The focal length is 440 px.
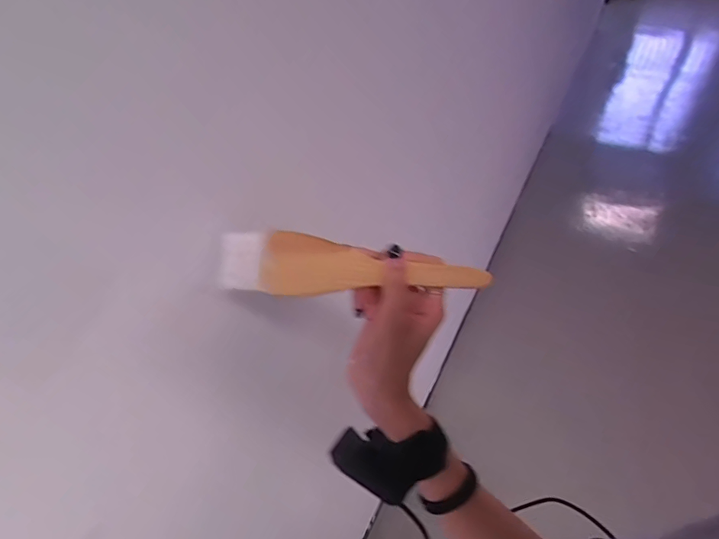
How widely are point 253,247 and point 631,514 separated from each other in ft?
6.199

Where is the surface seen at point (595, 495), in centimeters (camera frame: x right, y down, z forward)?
(86.3, 82.4, 162.1)

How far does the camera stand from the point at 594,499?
63.75 inches

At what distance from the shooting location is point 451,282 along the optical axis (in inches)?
13.28

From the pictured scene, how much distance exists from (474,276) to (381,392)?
114 millimetres

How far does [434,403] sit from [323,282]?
4.648 ft

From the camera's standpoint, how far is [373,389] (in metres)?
0.343

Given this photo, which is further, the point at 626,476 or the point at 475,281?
the point at 626,476

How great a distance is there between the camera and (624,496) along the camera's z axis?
5.274 ft

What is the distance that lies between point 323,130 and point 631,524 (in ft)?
5.659

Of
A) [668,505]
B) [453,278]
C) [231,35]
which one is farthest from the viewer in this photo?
[668,505]

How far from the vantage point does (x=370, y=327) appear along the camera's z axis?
337mm

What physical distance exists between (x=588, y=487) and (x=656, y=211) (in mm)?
1553

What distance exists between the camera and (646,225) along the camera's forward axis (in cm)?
227.7

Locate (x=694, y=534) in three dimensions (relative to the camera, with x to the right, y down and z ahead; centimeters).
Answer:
(19.5, 15.4, 25.9)

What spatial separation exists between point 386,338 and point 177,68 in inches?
18.95

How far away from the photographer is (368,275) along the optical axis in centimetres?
33.7

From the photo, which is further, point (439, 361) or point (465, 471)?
point (439, 361)

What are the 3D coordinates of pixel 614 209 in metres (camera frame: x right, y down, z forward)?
(1.392, -0.327, 2.418)

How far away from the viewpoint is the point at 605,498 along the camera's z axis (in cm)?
159.6

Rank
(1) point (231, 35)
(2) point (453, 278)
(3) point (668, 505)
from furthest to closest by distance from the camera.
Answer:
(3) point (668, 505) > (1) point (231, 35) > (2) point (453, 278)

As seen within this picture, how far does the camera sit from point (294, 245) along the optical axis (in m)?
0.330

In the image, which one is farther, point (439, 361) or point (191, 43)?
point (439, 361)
